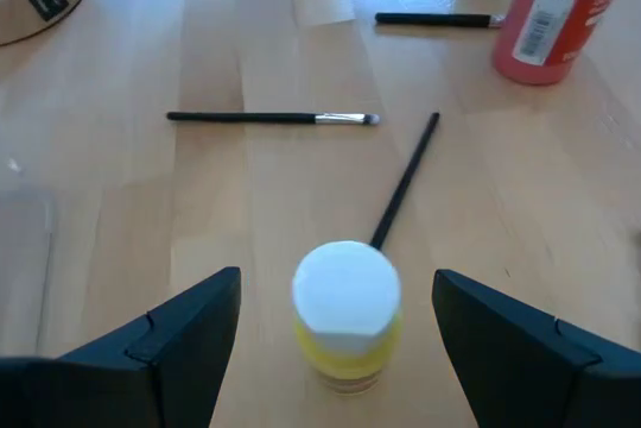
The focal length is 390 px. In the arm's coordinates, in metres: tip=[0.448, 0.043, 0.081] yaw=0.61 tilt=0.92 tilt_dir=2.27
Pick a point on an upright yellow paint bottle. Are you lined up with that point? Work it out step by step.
Upright yellow paint bottle: at (346, 312)
Going straight down, the gripper lands at: (335, 284)
Offset right in the picture ≈ 0.002 m
Offset up in the picture ≈ -0.013 m
Picture right, in the arm's axes = (cos(yaw), sin(yaw)) = (cos(0.61), sin(0.61)) = (0.820, 0.573)
Picture up, in the arm's axes = (-sin(yaw), cos(yaw)) = (-0.573, 0.820)
Move = offset right · picture right + offset up · picture up = 0.002 · (0.820, 0.573) + (-0.013) · (-0.573, 0.820) = (0.009, -0.010) m
New position = tip + move = (0.448, 0.043) + (0.009, -0.010) = (0.457, 0.033) m
Length of the move = √(0.009² + (-0.010)²) = 0.013 m
Lined up (within 0.02 m)? 0.013 < 0.02, so yes
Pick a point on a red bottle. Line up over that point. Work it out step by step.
Red bottle: at (545, 35)
Going straight down, the gripper lands at: (335, 284)
Offset right in the picture ≈ 0.126 m
Offset up in the picture ≈ 0.163 m
Picture right, in the arm's axes = (cos(yaw), sin(yaw)) = (cos(0.61), sin(0.61)) = (0.820, 0.573)
Picture up, in the arm's axes = (-sin(yaw), cos(yaw)) = (-0.573, 0.820)
Move = offset right · picture right + offset up · picture up = 0.126 · (0.820, 0.573) + 0.163 · (-0.573, 0.820) = (0.010, 0.206) m
New position = tip + move = (0.448, 0.043) + (0.010, 0.206) = (0.458, 0.249) m
Length of the move = √(0.010² + 0.206²) = 0.206 m
Lined up already (within 0.02 m)? 0.206 ≥ 0.02, so no
